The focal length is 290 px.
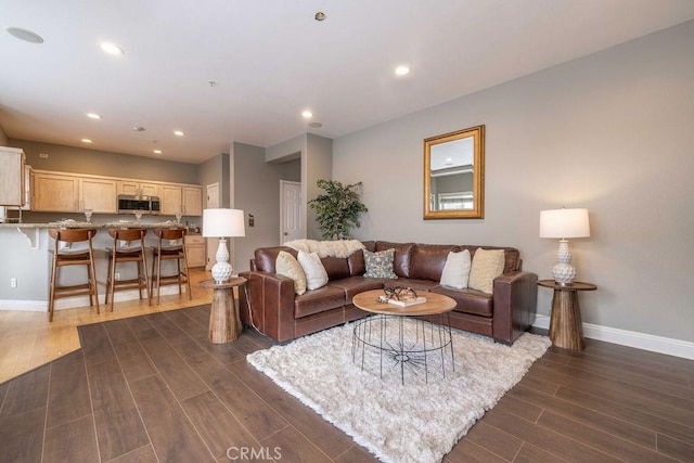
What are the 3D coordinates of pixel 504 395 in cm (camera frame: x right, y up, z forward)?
(104, -108, 194)

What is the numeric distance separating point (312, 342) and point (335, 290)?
0.58 metres

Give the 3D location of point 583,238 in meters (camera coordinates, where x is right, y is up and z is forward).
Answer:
(2.35, -0.06, 2.91)

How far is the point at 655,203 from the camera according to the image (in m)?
2.61

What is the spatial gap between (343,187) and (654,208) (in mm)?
3913

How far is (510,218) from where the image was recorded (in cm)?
346

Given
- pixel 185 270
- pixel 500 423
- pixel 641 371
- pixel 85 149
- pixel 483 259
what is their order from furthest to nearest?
pixel 85 149 > pixel 185 270 > pixel 483 259 > pixel 641 371 > pixel 500 423

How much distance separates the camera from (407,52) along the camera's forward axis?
9.23 ft

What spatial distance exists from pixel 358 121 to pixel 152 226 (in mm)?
3720

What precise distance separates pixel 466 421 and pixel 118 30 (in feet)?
12.7

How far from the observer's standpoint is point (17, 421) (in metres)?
1.68

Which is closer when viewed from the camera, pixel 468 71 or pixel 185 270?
pixel 468 71

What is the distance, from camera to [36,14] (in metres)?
2.28

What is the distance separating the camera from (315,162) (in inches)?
208

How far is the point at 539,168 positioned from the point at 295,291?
2950 millimetres

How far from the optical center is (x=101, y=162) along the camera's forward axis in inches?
252

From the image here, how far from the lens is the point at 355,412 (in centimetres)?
173

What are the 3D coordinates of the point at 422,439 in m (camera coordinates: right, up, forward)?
(0.39, -1.07, 1.50)

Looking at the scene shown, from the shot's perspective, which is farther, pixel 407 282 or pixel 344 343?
pixel 407 282

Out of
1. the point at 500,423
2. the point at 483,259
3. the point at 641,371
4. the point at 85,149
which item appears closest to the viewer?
the point at 500,423

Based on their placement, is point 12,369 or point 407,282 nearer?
point 12,369

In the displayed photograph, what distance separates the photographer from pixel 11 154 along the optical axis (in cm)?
403

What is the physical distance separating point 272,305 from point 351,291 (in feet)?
2.85
